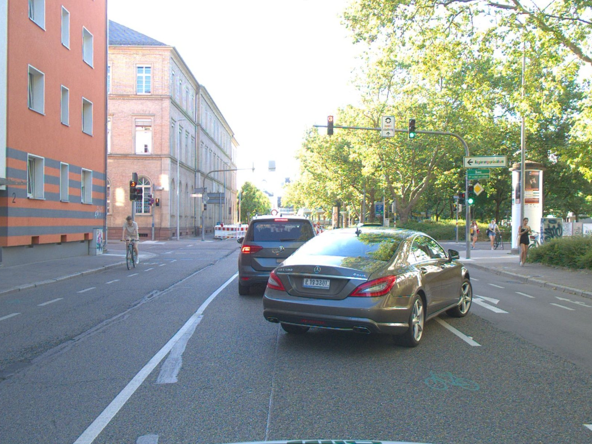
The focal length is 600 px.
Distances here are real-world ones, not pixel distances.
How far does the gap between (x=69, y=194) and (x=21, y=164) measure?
13.4ft

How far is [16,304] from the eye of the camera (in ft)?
37.8

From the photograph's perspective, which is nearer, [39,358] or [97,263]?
[39,358]

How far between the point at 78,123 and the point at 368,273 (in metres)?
20.0

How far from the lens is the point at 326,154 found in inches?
2828

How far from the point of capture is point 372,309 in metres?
6.50

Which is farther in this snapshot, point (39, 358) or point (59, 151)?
point (59, 151)

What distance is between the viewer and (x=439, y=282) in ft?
26.5

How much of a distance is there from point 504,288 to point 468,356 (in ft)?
27.0

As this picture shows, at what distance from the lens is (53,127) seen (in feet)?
70.0

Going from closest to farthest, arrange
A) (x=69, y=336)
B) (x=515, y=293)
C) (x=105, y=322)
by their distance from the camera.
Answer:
(x=69, y=336) → (x=105, y=322) → (x=515, y=293)

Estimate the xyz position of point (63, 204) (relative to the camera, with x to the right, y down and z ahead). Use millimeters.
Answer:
(-8598, -636, 22166)

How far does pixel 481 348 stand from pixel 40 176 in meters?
17.5

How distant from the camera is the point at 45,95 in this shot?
2051cm

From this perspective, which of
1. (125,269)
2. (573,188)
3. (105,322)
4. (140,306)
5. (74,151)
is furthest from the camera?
(573,188)

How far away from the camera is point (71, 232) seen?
23.0 m

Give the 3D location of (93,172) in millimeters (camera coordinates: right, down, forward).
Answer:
(-8638, -2006, 25510)

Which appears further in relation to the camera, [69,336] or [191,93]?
[191,93]

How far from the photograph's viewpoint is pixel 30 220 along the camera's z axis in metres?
19.4

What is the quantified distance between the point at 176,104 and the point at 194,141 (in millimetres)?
9740

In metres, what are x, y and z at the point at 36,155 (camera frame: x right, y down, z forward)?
(-8.57, -2.11, 19.80)

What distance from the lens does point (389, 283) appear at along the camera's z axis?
677 centimetres

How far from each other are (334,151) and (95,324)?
62.8 m
